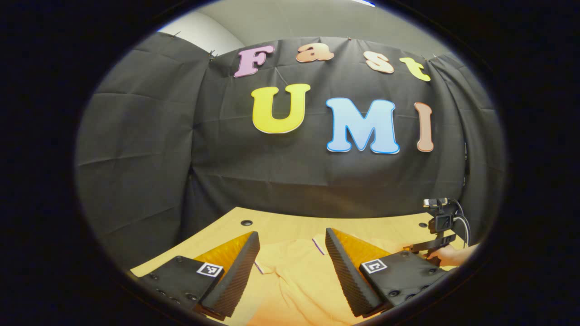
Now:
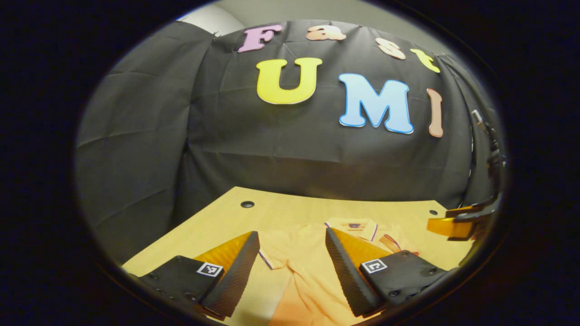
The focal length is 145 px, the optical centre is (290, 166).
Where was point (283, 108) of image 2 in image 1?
[276, 136]
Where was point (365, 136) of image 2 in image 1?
[352, 159]
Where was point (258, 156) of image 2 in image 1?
[256, 180]
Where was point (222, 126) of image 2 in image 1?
[223, 152]
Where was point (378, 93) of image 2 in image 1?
[363, 116]
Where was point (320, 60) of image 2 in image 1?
[308, 86]
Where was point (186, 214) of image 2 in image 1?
[192, 230]
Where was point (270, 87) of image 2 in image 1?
[264, 116]
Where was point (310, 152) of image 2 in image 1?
[301, 177]
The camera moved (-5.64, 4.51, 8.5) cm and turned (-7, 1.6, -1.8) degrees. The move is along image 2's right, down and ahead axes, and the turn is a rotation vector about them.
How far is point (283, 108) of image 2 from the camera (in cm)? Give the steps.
Same point in image 1: (276, 136)
Lens distortion: too large to triangulate
Depth by eye ≈ 66.5 cm
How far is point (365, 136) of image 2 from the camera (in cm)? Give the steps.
Same point in image 1: (352, 159)
Lens distortion: too large to triangulate
Depth by eye ≈ 59.9 cm
